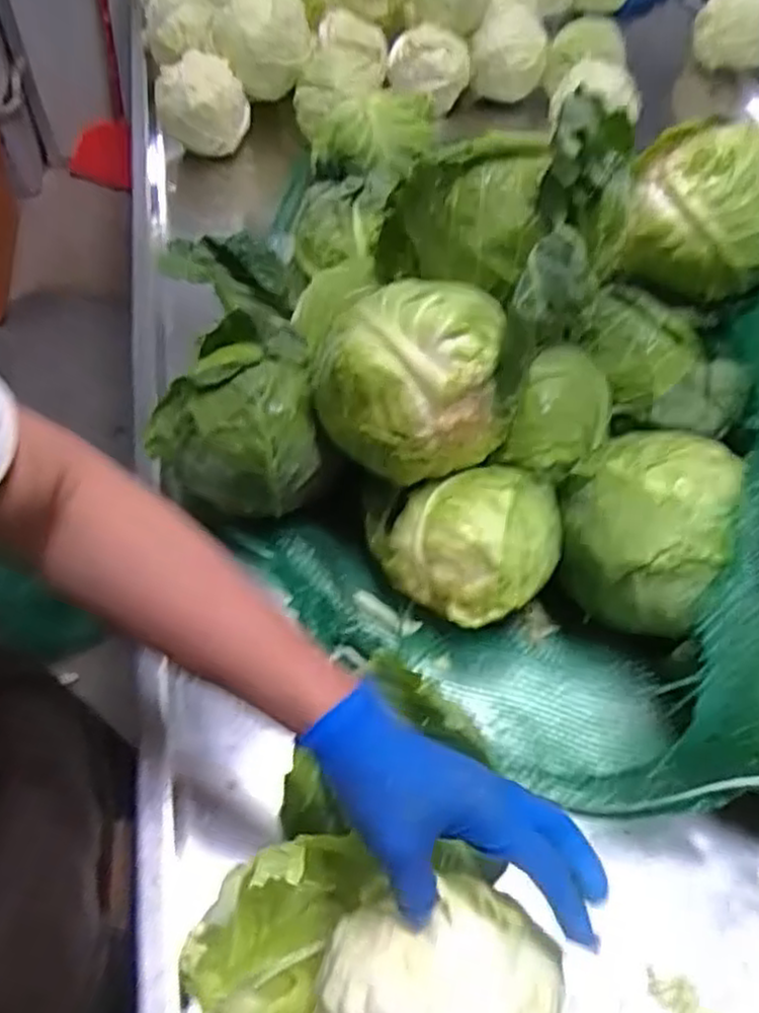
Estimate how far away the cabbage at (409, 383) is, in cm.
54.9
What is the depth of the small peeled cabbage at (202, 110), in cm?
98.3
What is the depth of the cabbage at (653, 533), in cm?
56.4
